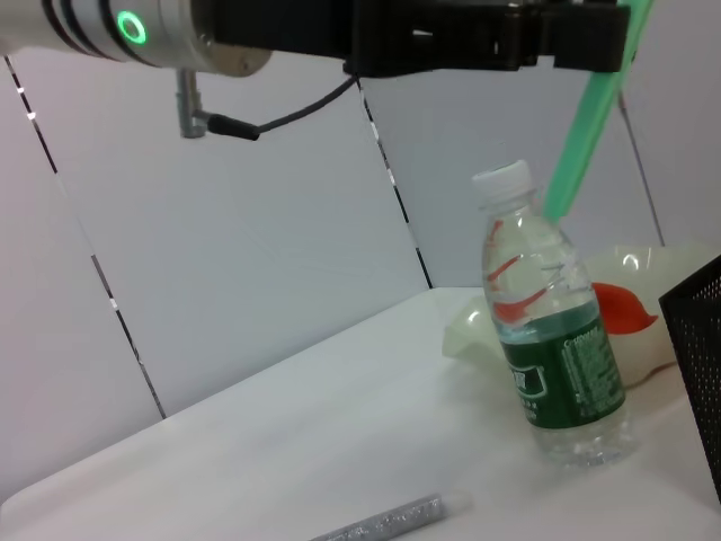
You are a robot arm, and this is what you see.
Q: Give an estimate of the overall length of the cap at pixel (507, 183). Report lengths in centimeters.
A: It's about 2.9 centimeters long.
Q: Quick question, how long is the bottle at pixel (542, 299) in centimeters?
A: It's about 17.7 centimeters long.
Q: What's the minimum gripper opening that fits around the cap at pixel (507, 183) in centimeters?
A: My estimate is 1.7 centimeters.
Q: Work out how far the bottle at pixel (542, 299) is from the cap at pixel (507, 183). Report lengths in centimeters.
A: My estimate is 6.6 centimeters.
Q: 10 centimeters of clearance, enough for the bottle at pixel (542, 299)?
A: Yes
